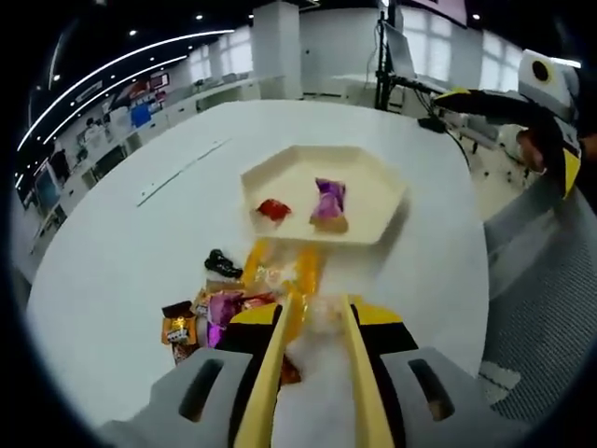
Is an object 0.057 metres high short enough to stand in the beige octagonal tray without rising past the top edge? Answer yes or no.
No.

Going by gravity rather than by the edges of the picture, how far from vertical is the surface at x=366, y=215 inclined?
89 deg.

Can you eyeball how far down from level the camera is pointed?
46 deg.

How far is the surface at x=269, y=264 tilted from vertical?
84 deg.

